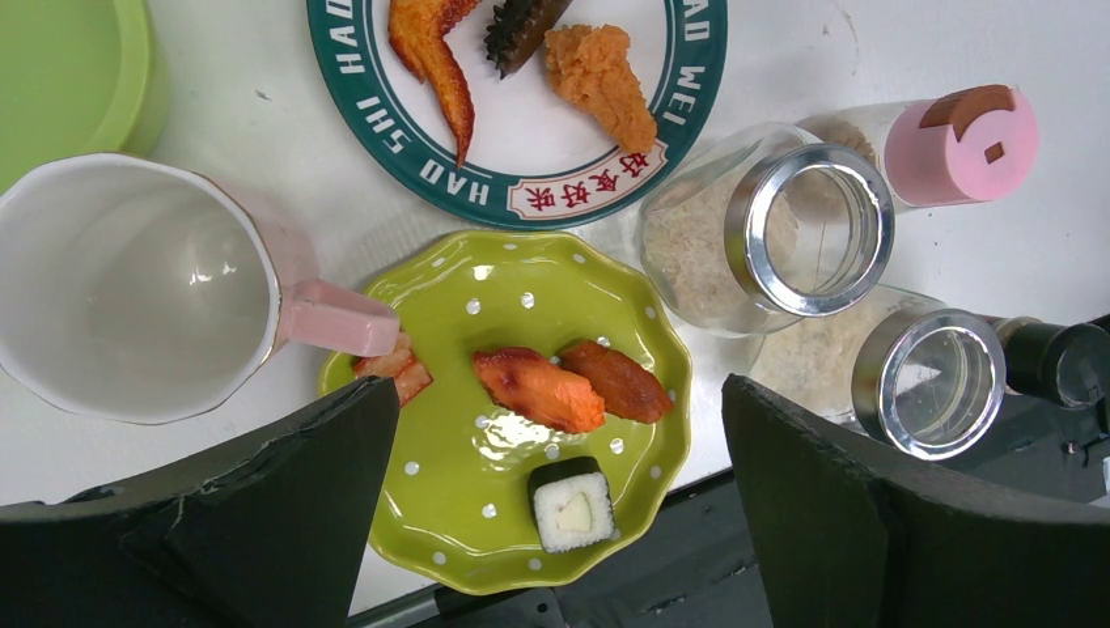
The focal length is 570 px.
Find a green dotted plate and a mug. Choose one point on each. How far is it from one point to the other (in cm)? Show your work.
Green dotted plate: at (495, 291), depth ≈ 29.6 cm
Mug: at (164, 287), depth ≈ 24.5 cm
Gap in the image plane ≈ 13.9 cm
Depth gap = 29.6 - 24.5 = 5.1 cm
Straight-line distance = √(gap in the image plane² + depth gap²) = √(13.9² + 5.1²) = 14.8 cm
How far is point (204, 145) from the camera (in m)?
0.266
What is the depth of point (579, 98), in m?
0.275
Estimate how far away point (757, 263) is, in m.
0.218
